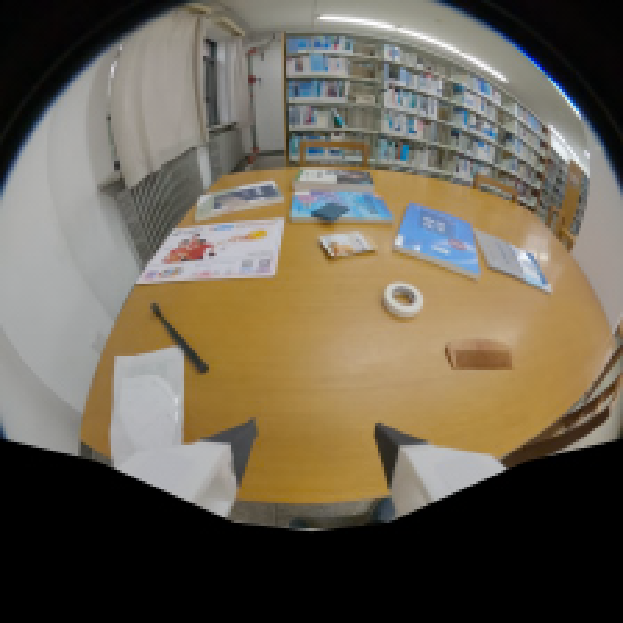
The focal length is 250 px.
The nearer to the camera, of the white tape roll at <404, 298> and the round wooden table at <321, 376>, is the round wooden table.
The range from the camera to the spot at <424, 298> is 383mm.
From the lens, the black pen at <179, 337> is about 328mm away.
